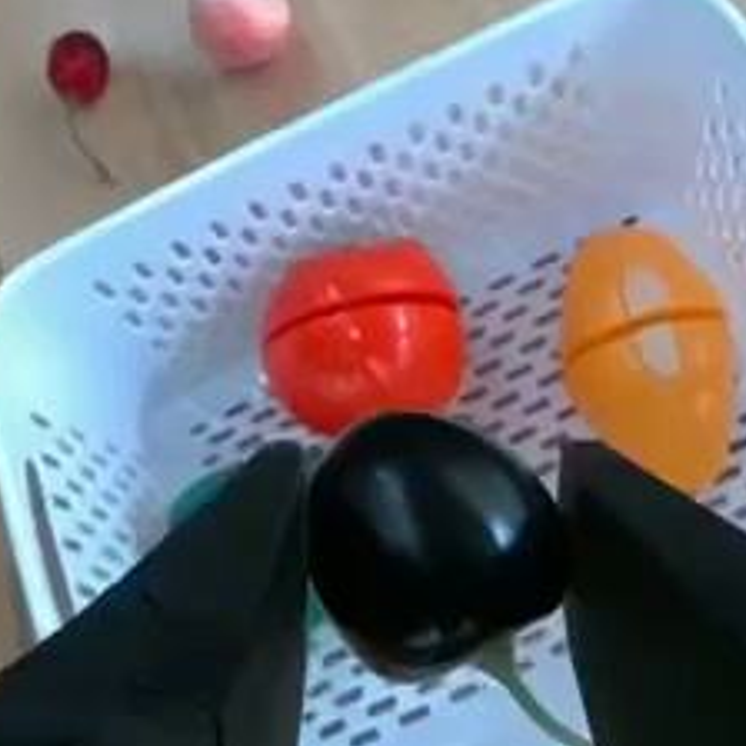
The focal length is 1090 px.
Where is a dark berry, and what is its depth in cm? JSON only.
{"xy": [424, 541], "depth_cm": 9.8}
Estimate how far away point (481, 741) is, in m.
0.278
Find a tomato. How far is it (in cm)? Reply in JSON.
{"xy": [358, 331], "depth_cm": 27.2}
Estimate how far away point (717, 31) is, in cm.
24.8
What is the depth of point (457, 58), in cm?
25.7
